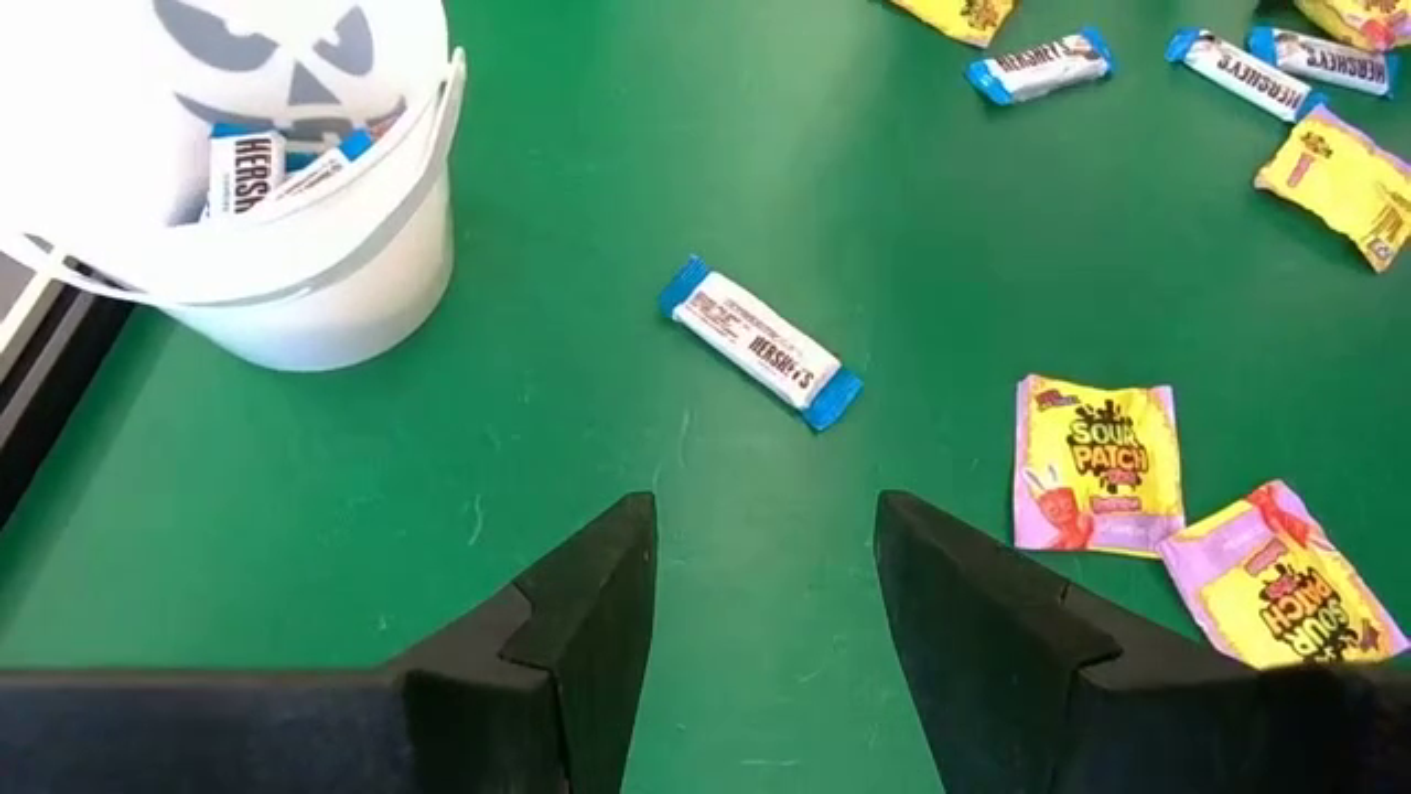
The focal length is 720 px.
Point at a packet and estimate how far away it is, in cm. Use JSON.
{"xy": [1094, 433], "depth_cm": 31.1}
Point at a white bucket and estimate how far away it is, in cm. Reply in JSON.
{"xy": [305, 283], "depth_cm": 21.6}
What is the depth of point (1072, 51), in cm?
41.0
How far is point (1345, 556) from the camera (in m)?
0.314
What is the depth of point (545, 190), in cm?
34.0
